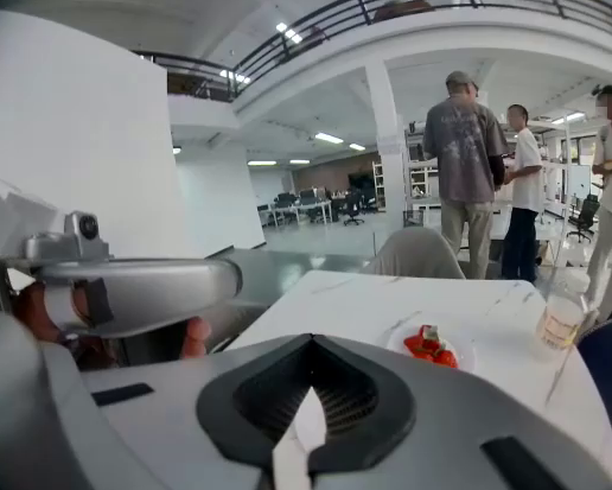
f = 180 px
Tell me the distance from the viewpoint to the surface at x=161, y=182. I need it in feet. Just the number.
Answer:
2.9
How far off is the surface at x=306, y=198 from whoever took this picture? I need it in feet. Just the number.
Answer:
19.8
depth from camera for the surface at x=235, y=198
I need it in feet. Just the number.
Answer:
14.2
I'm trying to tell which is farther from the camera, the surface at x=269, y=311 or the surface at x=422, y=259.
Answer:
surface at x=422, y=259
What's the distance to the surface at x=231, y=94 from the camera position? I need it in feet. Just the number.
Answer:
9.2
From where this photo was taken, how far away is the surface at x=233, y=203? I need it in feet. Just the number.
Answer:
14.1
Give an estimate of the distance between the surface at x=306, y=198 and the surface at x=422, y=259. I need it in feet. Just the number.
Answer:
18.5
